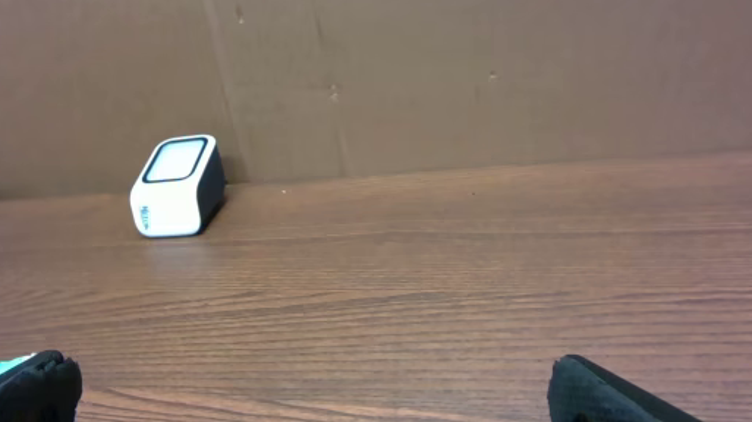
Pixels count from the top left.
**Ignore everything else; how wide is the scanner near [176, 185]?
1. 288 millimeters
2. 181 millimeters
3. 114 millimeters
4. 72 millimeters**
3

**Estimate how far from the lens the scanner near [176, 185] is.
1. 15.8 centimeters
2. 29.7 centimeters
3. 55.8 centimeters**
3

